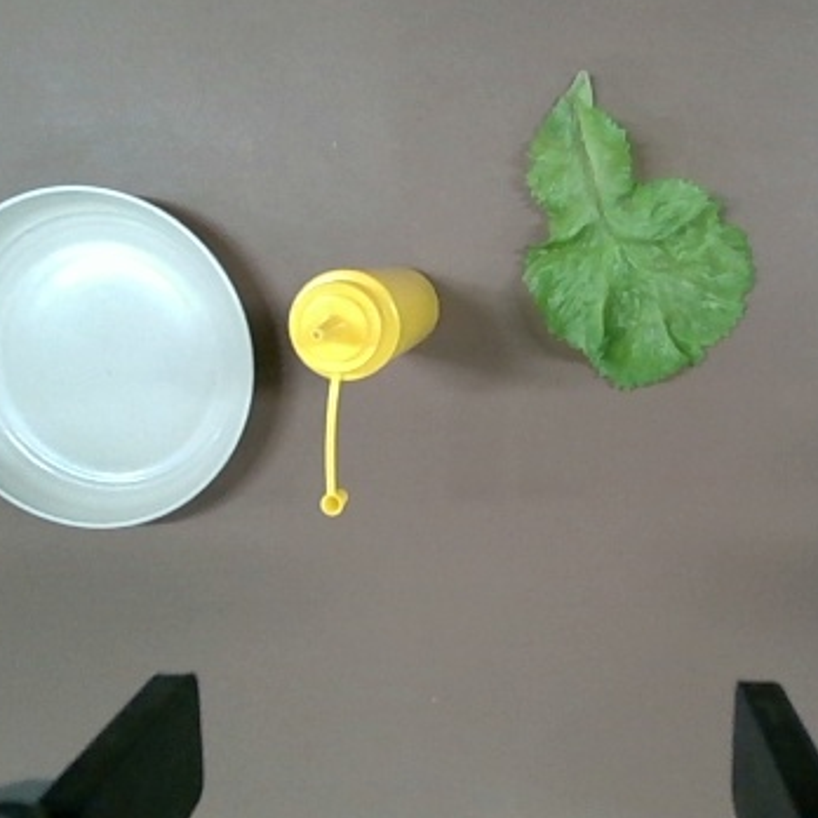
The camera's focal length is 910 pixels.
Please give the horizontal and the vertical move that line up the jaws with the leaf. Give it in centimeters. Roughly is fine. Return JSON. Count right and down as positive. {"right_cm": 7, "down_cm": -7}
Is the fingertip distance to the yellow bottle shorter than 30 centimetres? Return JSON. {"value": true}
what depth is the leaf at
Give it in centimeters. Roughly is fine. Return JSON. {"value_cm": 50}
